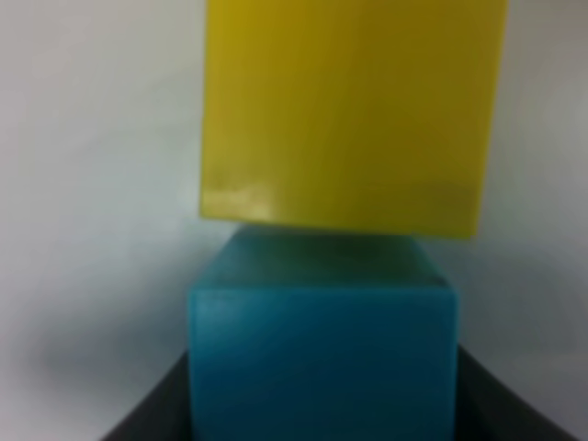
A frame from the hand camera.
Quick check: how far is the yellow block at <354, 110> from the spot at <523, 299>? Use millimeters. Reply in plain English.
Estimated: 64mm.
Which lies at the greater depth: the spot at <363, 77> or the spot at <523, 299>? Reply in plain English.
The farther one is the spot at <523, 299>.
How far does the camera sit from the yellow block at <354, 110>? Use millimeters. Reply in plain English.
Looks like 85mm.
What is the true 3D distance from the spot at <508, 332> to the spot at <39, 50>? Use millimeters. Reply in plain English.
About 118mm apart.
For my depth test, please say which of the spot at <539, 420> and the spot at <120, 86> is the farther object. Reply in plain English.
Looks like the spot at <120, 86>.
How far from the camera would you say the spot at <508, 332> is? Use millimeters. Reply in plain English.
Roughly 123mm from the viewpoint.
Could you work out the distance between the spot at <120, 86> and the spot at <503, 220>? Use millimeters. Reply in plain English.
roughly 86mm
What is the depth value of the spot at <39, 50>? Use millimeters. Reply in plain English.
Somewhere near 119mm.
